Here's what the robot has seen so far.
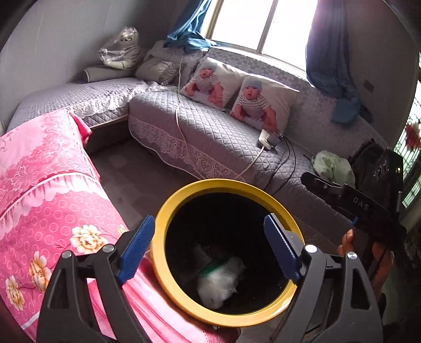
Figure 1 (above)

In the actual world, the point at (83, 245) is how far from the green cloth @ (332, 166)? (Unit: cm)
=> 96.5cm
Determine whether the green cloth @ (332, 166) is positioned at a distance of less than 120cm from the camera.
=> Yes
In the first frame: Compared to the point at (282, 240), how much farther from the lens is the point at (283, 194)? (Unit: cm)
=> 53.8cm
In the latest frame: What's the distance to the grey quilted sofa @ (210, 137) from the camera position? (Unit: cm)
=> 70.5cm
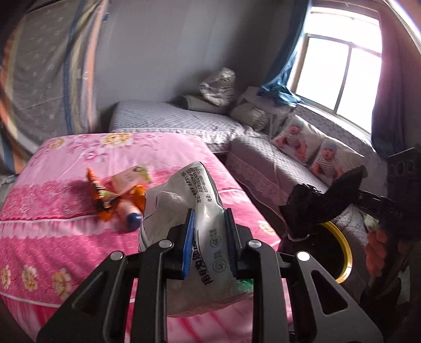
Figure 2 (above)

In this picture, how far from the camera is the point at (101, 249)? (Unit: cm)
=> 20.4cm
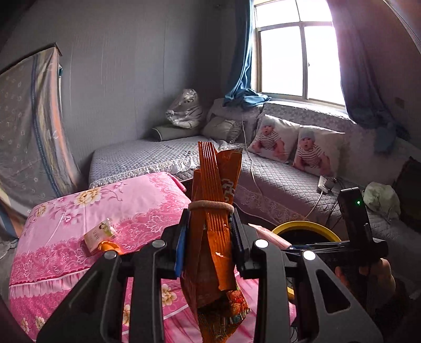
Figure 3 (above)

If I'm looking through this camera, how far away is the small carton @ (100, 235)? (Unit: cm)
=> 31.9cm
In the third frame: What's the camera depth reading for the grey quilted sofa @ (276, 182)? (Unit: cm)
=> 89.5cm
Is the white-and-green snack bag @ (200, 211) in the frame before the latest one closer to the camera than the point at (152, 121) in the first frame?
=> Yes
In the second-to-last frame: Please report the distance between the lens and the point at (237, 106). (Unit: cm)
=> 190.0cm
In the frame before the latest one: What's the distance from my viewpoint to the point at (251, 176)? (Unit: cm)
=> 114.6cm
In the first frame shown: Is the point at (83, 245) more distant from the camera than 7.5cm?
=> Yes
